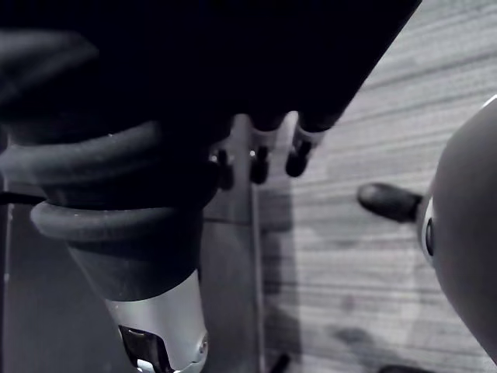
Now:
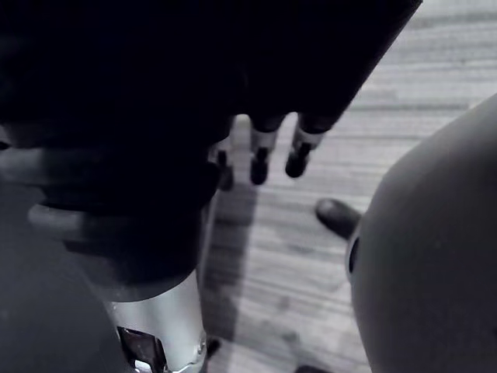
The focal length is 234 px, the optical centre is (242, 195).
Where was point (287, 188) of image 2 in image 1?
[322, 182]
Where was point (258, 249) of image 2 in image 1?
[306, 252]
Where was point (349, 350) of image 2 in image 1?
[433, 340]
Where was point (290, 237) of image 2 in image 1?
[337, 232]
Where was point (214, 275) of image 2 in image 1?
[266, 287]
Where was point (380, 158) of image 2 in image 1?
[415, 129]
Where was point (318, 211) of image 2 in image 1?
[360, 199]
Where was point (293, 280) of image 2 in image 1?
[352, 277]
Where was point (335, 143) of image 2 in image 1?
[362, 125]
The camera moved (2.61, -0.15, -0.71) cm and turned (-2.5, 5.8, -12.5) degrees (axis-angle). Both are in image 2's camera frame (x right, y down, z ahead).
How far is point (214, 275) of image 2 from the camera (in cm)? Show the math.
Match in image 1: (266, 287)
Lens distortion: small
Corrected for the turn = (266, 287) rotated by (2.5, -5.8, 12.5) degrees = (223, 276)
Disparity in x = 223 − 214 = 9 px, too small to triangulate
Depth ≈ 64.5 cm
